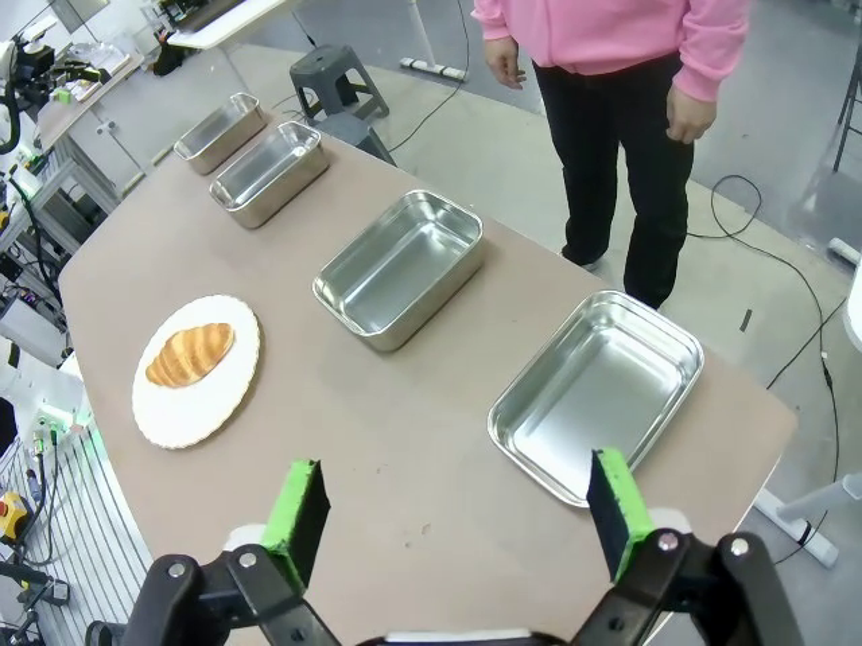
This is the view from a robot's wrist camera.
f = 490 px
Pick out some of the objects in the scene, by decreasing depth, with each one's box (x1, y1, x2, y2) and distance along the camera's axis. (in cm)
1. gray plastic stool: [290, 44, 389, 122], 195.7 cm
2. gray plastic stool: [315, 113, 396, 166], 157.5 cm
3. shallow metal tray: [174, 93, 265, 175], 79.6 cm
4. shallow metal tray: [210, 121, 329, 229], 76.3 cm
5. shallow metal tray: [312, 190, 484, 351], 59.1 cm
6. croissant: [145, 323, 234, 388], 56.4 cm
7. white plate: [132, 295, 260, 448], 56.2 cm
8. shallow metal tray: [489, 291, 704, 506], 45.5 cm

